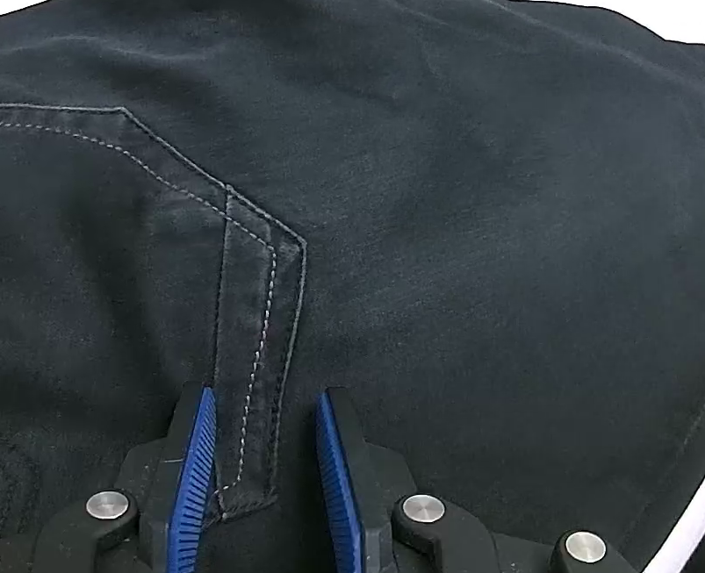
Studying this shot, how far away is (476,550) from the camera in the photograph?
7.2 centimetres

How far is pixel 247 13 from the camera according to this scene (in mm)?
154

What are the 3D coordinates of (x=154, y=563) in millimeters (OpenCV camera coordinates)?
(-27, 40, 66)

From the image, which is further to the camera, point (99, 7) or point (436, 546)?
point (99, 7)

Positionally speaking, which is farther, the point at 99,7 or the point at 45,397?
the point at 99,7

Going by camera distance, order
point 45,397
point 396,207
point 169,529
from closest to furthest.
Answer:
point 169,529 < point 45,397 < point 396,207

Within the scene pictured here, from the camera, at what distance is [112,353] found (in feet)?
0.363

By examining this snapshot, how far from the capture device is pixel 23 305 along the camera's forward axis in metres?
0.104

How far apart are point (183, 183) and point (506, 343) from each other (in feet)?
0.304

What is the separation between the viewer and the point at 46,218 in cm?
11.1

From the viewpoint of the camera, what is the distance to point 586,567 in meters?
0.068

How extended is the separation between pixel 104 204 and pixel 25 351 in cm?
4.0

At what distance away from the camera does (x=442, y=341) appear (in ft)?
0.442

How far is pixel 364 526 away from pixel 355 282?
65 mm

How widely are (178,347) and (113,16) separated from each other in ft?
0.356

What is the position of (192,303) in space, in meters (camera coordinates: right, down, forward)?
(-0.036, 0.004, 0.119)

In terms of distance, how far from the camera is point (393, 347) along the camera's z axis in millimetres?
131

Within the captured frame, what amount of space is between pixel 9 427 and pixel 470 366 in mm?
111

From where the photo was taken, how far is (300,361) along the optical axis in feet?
0.404

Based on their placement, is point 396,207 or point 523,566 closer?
point 523,566

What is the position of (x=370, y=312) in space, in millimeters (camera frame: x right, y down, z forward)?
(4, 6, 131)

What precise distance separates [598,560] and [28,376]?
11.5 centimetres

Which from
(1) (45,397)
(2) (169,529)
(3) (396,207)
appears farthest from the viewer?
(3) (396,207)
